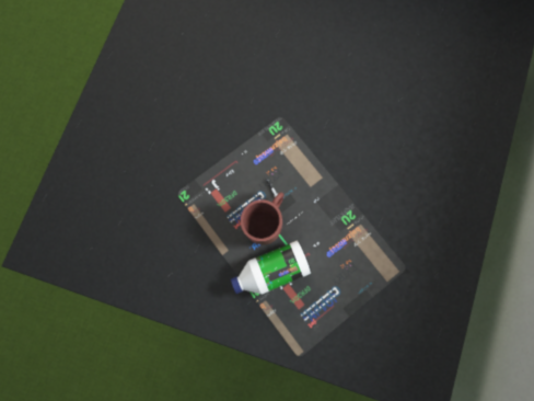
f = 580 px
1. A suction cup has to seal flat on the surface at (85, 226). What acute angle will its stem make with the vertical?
~0 deg.
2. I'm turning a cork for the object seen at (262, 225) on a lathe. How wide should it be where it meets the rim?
~6.8 cm.
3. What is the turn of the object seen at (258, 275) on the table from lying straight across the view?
~22 deg.
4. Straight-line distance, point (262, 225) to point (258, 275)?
~11.9 cm.
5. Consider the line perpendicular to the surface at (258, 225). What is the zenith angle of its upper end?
~0 deg.
